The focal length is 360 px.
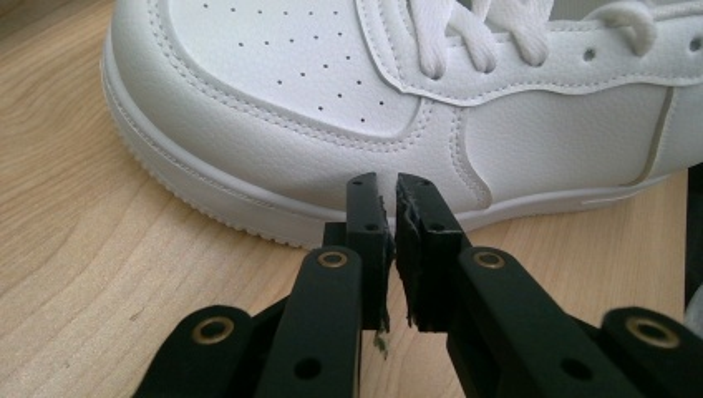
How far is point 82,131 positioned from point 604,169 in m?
0.202

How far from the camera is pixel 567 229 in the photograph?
198 millimetres

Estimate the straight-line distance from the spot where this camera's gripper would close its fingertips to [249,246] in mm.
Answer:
55

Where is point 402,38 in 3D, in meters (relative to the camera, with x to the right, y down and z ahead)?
(0.015, -0.047, 0.105)

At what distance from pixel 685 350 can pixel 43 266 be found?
6.10 inches

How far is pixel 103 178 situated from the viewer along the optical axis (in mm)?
126

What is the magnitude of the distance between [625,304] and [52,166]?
10.47 inches

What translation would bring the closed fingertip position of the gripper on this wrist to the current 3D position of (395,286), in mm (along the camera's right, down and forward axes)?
(8, 33, 33)

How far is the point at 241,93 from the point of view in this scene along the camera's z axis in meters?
0.084

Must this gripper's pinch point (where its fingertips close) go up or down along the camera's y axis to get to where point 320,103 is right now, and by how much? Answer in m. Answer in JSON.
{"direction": "up", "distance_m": 0.026}

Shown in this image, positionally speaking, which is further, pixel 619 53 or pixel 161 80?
pixel 619 53

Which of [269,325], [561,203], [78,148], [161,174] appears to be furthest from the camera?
[561,203]

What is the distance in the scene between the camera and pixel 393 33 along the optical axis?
0.105m

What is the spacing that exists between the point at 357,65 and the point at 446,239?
0.056m

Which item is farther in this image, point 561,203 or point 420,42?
point 561,203

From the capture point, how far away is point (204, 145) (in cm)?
8.8

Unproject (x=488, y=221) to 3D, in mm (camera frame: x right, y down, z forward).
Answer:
(61, 10, 161)

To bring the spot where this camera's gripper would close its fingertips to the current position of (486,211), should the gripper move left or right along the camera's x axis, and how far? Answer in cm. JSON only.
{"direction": "right", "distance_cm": 4.3}

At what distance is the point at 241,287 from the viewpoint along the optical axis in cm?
12.7

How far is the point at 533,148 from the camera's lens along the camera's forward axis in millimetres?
130

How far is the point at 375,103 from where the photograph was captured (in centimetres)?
9.3

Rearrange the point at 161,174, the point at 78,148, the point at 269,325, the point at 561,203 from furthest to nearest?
the point at 561,203, the point at 78,148, the point at 161,174, the point at 269,325

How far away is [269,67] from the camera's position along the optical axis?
86 mm

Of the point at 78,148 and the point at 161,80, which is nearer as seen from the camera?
the point at 161,80

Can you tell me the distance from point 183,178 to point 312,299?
5.7 cm

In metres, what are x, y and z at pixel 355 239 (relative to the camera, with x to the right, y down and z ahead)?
(0.001, 0.008, 0.076)

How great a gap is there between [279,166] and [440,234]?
1.71 inches
